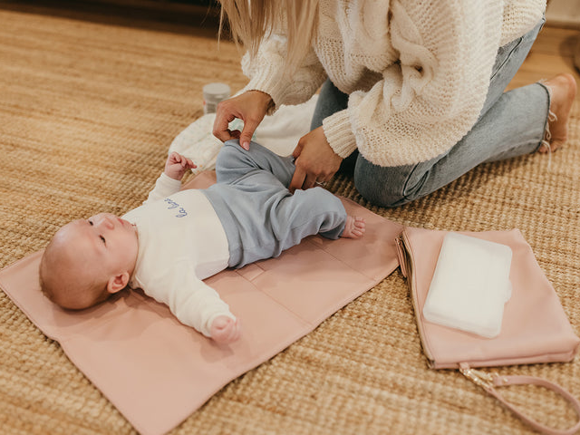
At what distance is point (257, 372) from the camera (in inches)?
33.5

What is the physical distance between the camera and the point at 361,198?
1231mm

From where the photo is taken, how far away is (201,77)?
176 cm

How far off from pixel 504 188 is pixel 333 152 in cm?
47

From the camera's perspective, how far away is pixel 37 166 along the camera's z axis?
52.1 inches

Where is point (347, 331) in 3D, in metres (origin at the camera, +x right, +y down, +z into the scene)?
(0.10, 0.19, 0.91)

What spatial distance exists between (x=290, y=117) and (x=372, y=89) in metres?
0.47

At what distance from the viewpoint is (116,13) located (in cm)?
223

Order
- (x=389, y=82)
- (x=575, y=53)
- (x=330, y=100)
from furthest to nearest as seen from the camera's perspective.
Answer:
(x=575, y=53), (x=330, y=100), (x=389, y=82)

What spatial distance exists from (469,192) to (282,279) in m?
0.52

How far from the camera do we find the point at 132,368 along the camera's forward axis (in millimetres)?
838

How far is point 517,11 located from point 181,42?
1.33 metres

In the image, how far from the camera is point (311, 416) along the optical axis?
787 mm

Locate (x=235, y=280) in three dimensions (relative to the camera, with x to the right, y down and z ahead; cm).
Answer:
(-10, 11, 98)

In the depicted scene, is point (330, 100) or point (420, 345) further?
point (330, 100)

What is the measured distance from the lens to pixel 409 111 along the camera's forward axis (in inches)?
36.8

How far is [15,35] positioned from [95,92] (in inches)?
24.6

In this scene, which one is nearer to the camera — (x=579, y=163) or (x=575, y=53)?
(x=579, y=163)

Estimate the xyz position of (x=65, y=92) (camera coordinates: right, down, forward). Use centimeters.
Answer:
(-68, -38, 165)

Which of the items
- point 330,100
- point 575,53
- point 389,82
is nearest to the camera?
point 389,82

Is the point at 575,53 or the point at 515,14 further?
the point at 575,53

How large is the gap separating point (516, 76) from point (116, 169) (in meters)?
1.30

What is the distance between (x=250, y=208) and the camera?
3.25 ft
